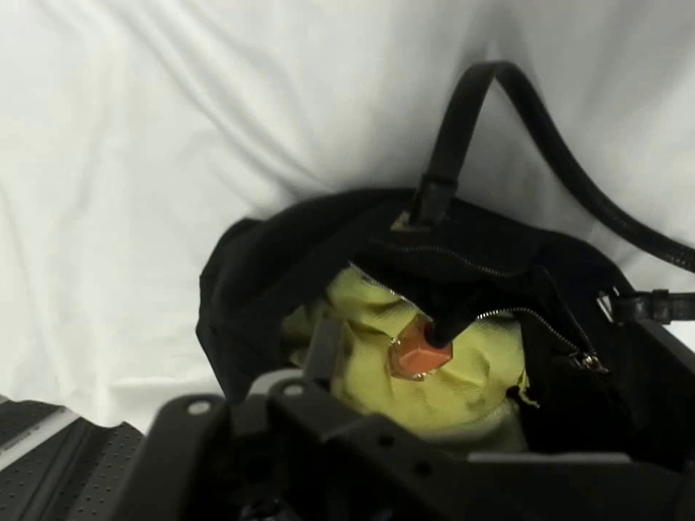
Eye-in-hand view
Where along the depth axis is the orange-red nail polish bottle near [420, 350], counting from the camera? Measure in meters. No need to be exact. 0.34 metres
Pick the nearer of the point at [121, 438] and the point at [530, 56]. The point at [530, 56]
Which is at less depth: the point at [321, 344] or the point at [19, 158]? The point at [321, 344]
I want to know how far the point at [69, 136] is from the camera. Measure in meters. No need to be exact. 0.38 metres
